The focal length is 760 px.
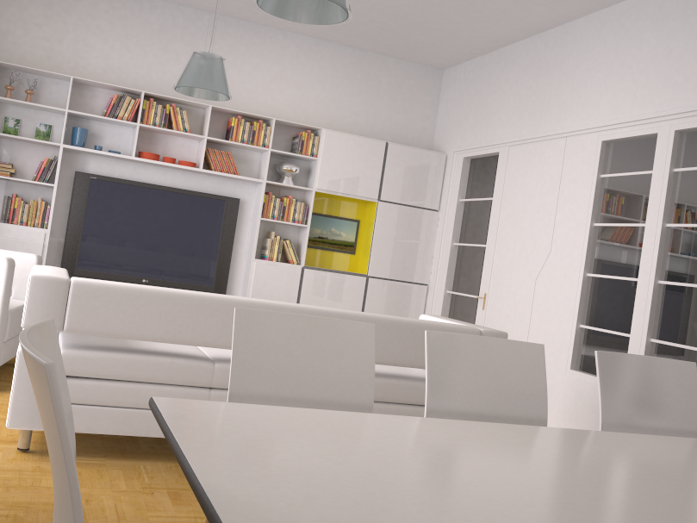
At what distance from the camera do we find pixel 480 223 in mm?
8560

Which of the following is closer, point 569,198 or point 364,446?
point 364,446

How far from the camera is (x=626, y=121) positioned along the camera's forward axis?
5.87 m

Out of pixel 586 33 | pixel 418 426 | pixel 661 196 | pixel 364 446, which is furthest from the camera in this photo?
pixel 586 33

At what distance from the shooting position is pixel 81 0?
292 inches

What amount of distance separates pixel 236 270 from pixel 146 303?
14.2 feet

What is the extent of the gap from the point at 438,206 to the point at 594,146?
252cm

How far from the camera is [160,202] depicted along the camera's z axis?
763 centimetres

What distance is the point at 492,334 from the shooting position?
442 centimetres

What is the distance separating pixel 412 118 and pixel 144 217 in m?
3.26

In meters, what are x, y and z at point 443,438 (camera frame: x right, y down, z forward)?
(0.23, 0.43, 1.88)

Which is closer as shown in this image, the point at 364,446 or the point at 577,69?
the point at 364,446

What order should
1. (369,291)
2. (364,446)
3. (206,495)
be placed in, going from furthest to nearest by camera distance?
(369,291) → (364,446) → (206,495)

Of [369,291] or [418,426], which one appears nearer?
[418,426]

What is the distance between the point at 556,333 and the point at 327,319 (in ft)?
14.1

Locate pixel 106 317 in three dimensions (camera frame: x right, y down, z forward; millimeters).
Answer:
(-1160, 268, 3628)

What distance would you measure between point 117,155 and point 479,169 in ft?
12.8

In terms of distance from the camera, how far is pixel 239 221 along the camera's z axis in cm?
802

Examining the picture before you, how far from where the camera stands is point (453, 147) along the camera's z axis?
27.7 feet

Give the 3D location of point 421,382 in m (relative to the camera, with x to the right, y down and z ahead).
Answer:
(0.41, 0.67, 4.29)

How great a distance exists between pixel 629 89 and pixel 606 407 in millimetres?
3863

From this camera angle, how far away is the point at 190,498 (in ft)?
10.9

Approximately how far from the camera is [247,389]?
2.30 metres
